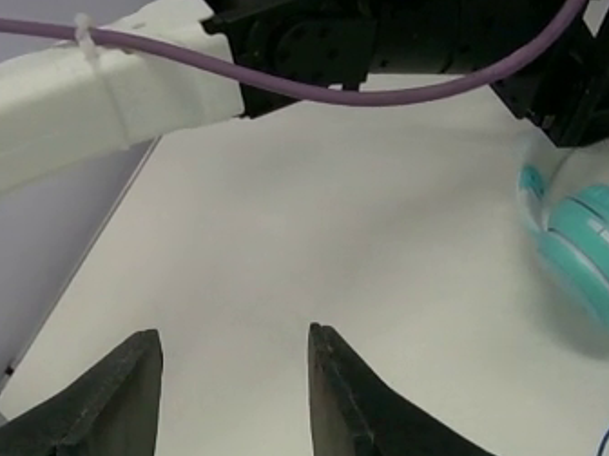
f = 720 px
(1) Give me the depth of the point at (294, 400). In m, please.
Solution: ~0.535 m.
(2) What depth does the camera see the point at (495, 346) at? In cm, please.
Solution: ~46.8 cm.
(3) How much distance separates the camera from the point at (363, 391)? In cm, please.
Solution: ~10.5 cm.
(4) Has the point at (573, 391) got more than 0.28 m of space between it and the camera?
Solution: Yes.
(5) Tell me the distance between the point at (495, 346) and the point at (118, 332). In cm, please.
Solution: ~38.3 cm.
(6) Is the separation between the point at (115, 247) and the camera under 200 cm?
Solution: Yes.
